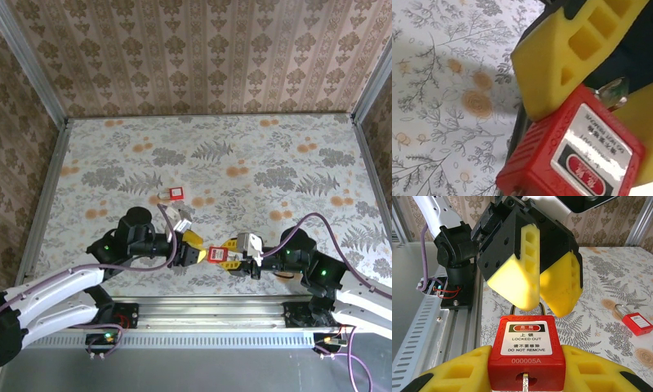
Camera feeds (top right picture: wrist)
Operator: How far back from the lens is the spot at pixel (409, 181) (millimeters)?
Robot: 270 mm.
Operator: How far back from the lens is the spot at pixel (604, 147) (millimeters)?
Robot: 118 mm.
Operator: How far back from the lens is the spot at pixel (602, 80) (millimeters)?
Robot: 193 mm.
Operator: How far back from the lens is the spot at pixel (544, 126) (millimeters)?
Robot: 113 mm.
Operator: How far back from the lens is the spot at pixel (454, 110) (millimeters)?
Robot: 348 mm.
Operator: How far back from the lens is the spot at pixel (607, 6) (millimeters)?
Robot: 128 mm.
